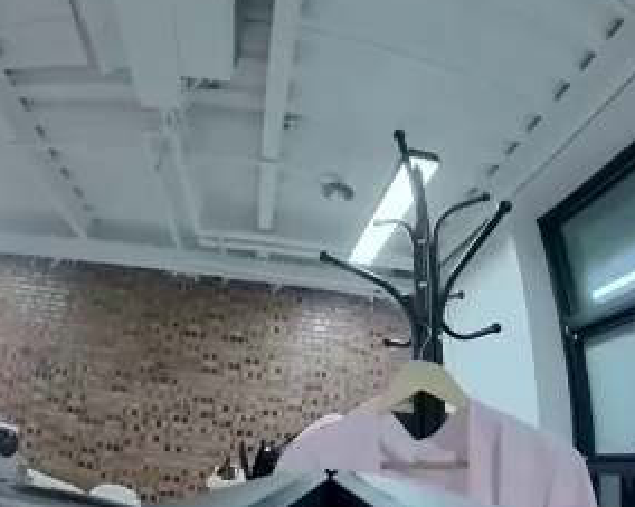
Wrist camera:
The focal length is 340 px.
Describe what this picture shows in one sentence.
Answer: A pink garment on a hanger hangs from a black coat stand in a room with a brick wall, a white ceiling and a dark-framed window.
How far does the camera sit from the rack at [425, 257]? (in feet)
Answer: about 2 feet
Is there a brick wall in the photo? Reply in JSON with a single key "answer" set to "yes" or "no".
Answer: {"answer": "yes"}
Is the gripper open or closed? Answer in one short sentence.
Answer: The photo doesn't show the gripper clearly enough to tell whether it is open or closed.
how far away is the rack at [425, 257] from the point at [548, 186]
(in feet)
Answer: about 6 feet
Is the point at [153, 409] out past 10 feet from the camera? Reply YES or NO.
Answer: NO
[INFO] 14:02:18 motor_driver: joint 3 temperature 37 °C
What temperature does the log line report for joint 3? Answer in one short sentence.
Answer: The log reports 37 °C for joint 3.
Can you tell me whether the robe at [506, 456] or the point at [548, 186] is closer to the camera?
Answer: the robe at [506, 456]
